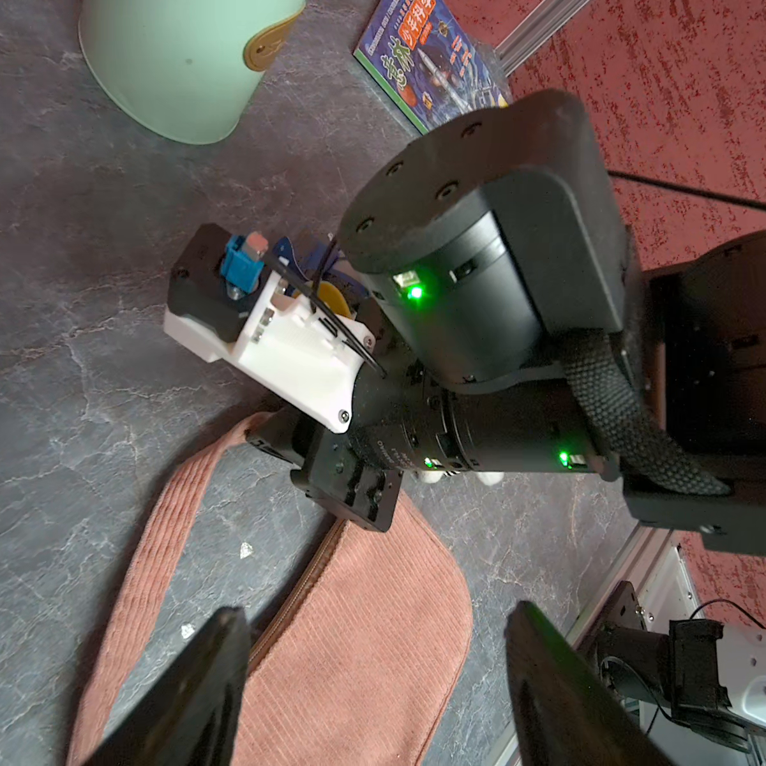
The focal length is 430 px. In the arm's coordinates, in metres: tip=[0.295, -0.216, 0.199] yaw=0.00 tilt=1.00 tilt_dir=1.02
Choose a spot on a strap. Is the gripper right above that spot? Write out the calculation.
Strap: pixel (152, 567)
Where the gripper would land: (167, 576)
Gap right in the image: about -0.008 m
Gap up in the image: about 0.004 m
Image right, in the arm's axes = (cos(yaw), sin(yaw)) = (cos(0.00), sin(0.00)) = (1.000, 0.000)
Image up, in the arm's axes = (-sin(yaw), cos(yaw)) = (0.000, 1.000)
Move = gap right * image right + gap up * image up = -0.008 * (1.000, 0.000) + 0.004 * (0.000, 1.000) = (-0.008, 0.004) m
Target = tip + move = (0.295, -0.216) + (-0.008, 0.004) = (0.287, -0.212) m
Distance to move = sqrt((-0.008)^2 + 0.004^2) = 0.009 m
Lined up (within 0.02 m)? 0.009 < 0.02, so yes
